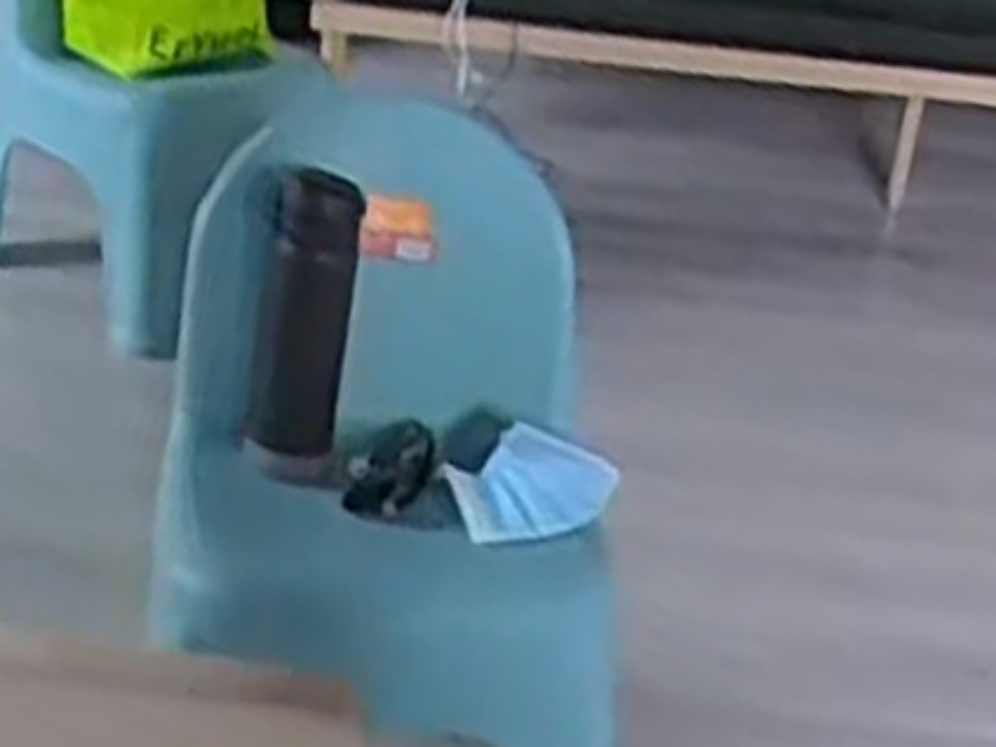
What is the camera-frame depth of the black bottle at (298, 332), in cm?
147.7
